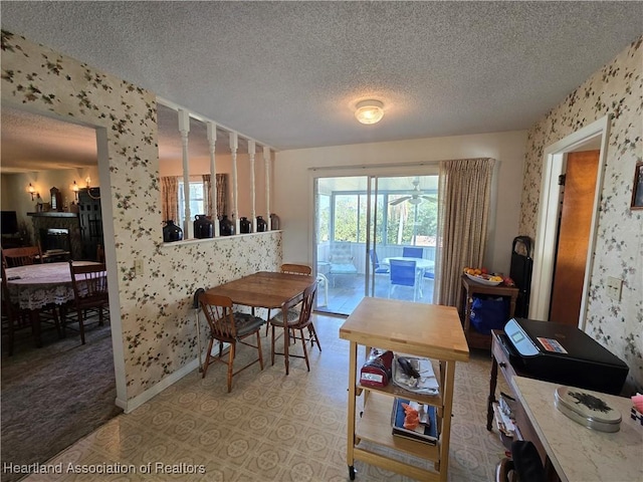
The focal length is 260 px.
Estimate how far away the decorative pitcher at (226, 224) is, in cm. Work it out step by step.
Opposite edges: (225, 214), (225, 236)
Physical size ≈ 24.6 cm
Size in the image = 236 - 214 = 22 px
Distance from the camera = focal length × physical size / size in the image = 260 × 24.6 / 22 = 290.7 cm
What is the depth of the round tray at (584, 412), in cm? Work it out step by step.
Opposite edges: (554, 393), (620, 426)
Physical size ≈ 27.5 cm
Size in the image = √((620 - 554)² + (426 - 393)²) = 74 px
Distance from the camera = focal length × physical size / size in the image = 260 × 27.5 / 74 = 96.6 cm
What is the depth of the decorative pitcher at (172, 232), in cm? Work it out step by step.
Opposite edges: (171, 220), (171, 242)
Physical size ≈ 20.2 cm
Size in the image = 242 - 220 = 22 px
Distance from the camera = focal length × physical size / size in the image = 260 × 20.2 / 22 = 238.7 cm
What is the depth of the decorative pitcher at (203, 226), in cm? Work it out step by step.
Opposite edges: (202, 214), (202, 238)
Physical size ≈ 25.4 cm
Size in the image = 238 - 214 = 24 px
Distance from the camera = focal length × physical size / size in the image = 260 × 25.4 / 24 = 275.2 cm
